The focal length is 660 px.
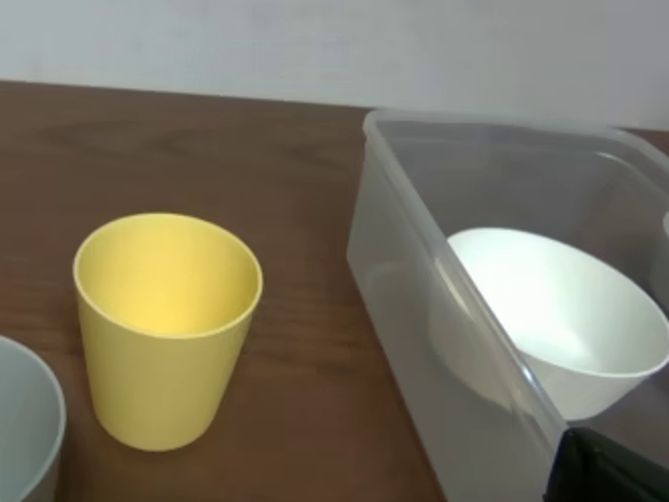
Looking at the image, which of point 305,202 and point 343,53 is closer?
point 305,202

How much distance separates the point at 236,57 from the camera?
58.0 centimetres

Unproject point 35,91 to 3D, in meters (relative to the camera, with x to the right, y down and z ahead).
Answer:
(-0.259, -0.139, 0.532)

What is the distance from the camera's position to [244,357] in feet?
1.13

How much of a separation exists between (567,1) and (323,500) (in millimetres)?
521

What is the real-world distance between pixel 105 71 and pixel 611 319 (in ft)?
1.44

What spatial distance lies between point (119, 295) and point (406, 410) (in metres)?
0.16

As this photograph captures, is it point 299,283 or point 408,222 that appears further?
point 299,283

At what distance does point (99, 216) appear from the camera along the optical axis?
1.353 feet

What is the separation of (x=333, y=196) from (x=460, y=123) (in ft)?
0.42

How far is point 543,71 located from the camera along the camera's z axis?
666 mm

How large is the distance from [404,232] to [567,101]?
44.1 centimetres

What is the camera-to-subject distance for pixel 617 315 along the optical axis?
1.249 ft

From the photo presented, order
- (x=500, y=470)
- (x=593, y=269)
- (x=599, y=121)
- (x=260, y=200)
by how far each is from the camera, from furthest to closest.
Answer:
(x=599, y=121) > (x=260, y=200) > (x=593, y=269) > (x=500, y=470)

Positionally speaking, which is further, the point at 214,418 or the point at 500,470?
the point at 214,418

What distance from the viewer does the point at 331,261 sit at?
43.3cm

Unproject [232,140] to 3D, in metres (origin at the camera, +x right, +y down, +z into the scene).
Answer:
(-0.085, -0.092, 0.537)

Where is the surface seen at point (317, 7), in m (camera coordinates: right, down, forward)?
(-0.016, -0.213, 0.571)

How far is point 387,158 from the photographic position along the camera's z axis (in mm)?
344

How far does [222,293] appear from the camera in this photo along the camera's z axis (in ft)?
0.93

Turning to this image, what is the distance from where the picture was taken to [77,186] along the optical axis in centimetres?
43.4

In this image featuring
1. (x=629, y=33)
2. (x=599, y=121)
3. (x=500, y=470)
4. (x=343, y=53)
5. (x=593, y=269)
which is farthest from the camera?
(x=599, y=121)

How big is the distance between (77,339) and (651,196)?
33.2cm
